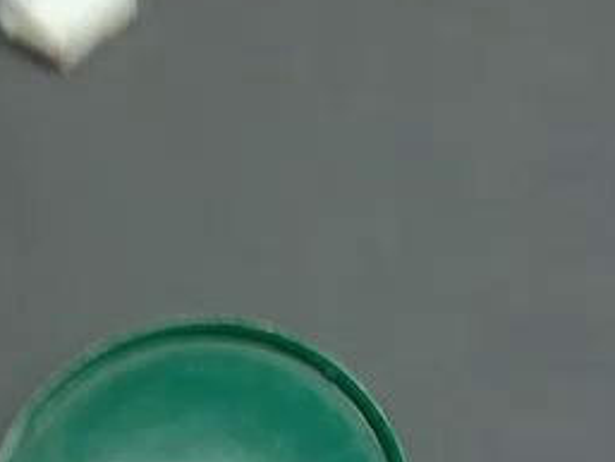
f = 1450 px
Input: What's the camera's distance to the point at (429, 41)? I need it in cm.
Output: approx. 37 cm
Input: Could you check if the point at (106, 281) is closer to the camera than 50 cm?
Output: yes
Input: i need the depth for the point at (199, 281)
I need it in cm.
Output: approx. 33 cm
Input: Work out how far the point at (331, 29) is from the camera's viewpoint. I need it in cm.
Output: approx. 36 cm
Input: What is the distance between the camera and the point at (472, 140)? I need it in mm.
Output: approx. 354 mm
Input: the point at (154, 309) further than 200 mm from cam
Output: yes
